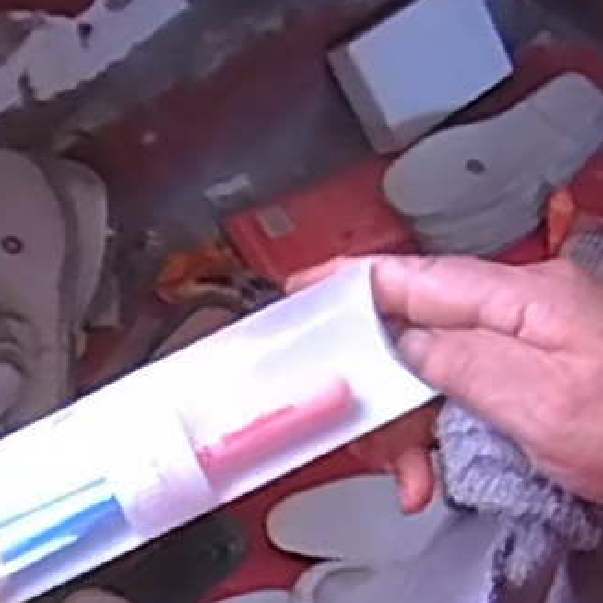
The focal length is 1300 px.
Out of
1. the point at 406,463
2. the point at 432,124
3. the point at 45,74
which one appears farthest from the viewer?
the point at 432,124

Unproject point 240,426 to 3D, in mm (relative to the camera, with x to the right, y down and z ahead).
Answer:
(-18, 37, 382)

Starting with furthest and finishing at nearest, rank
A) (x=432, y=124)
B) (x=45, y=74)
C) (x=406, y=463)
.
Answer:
(x=432, y=124)
(x=45, y=74)
(x=406, y=463)

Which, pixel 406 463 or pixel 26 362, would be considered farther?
pixel 26 362

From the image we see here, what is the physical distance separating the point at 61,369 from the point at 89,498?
637mm

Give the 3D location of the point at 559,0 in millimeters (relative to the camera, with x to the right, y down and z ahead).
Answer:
(249, -292, 1294)

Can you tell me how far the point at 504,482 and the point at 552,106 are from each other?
2.759 feet

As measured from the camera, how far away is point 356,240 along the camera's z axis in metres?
1.15

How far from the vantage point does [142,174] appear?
107.1cm

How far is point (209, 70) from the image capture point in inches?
41.55

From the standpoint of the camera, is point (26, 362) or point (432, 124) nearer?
point (26, 362)

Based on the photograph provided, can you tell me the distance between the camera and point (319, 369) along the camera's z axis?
0.39 meters

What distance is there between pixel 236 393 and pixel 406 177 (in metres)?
0.73

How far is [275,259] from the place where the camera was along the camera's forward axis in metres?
1.12

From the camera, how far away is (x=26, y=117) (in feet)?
3.07

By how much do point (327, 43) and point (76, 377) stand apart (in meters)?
0.37

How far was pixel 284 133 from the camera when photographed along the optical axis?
1.18m

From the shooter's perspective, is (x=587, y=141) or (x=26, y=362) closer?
(x=26, y=362)

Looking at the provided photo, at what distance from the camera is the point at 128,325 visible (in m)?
1.05

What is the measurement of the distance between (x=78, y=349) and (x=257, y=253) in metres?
0.18

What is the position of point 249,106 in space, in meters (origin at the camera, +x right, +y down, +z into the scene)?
(-0.045, -0.169, 1.130)

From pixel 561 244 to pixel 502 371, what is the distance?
782 millimetres

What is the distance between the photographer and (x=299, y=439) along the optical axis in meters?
0.39
